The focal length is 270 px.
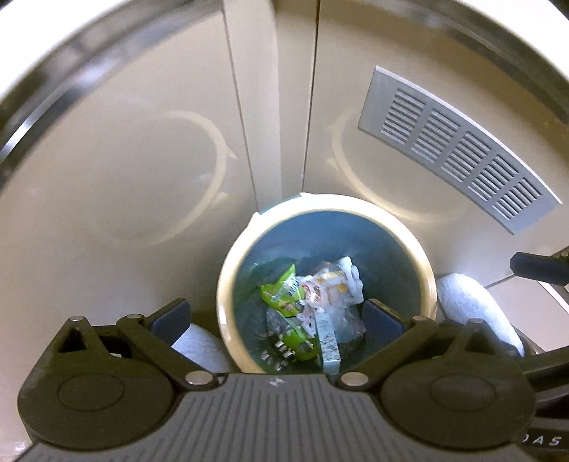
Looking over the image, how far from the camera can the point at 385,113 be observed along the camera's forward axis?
23.2 centimetres

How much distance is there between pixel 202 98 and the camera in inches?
8.11

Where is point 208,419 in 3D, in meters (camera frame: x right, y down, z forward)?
(-0.015, 0.038, 0.045)

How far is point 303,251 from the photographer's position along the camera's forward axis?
46.9cm

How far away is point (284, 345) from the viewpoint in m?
0.45

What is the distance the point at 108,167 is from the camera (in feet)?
0.53

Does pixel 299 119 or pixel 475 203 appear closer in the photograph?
pixel 475 203

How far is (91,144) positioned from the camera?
0.452 ft

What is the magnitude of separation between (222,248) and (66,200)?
0.945 ft

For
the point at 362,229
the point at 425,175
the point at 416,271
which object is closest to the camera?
the point at 425,175

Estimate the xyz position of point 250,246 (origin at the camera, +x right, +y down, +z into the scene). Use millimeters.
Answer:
(-39, 8, 343)

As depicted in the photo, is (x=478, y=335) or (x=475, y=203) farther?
(x=475, y=203)

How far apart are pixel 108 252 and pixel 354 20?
0.30 meters

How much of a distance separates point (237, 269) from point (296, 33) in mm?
281

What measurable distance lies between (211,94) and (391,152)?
198mm

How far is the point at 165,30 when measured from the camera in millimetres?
129

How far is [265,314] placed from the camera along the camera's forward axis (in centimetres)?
45.2
